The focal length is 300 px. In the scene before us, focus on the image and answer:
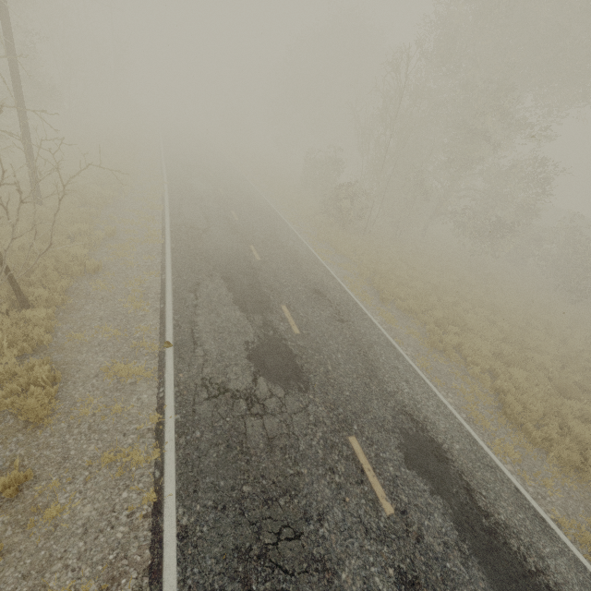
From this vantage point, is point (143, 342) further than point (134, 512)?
Yes

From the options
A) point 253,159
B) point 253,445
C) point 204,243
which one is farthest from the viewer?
point 253,159

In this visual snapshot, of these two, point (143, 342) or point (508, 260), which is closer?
point (143, 342)

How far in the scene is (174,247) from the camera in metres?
12.0

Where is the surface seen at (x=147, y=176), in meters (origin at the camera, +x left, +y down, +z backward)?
(10.18, -8.15, -20.30)

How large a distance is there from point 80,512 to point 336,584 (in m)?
3.90

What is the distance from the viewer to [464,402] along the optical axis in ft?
29.2

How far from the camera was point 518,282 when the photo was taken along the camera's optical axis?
22.1 m

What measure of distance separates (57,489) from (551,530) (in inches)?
359

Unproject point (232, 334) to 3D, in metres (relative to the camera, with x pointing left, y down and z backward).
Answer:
(1.78, 1.11, -8.33)

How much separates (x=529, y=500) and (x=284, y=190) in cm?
2536

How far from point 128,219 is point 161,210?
242 centimetres

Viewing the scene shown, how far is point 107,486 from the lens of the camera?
4766 mm

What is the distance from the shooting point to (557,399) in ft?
31.1

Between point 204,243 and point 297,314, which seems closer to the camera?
point 297,314

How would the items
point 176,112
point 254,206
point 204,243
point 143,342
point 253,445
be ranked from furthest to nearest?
point 176,112 → point 254,206 → point 204,243 → point 143,342 → point 253,445

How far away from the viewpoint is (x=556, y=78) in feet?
59.5

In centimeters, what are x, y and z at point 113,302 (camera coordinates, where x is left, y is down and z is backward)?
(527, 20, -853)

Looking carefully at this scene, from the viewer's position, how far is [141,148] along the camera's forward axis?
27.6m

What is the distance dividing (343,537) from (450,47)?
24495 millimetres

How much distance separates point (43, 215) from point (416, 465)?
1433 cm

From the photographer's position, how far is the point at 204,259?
11711 mm
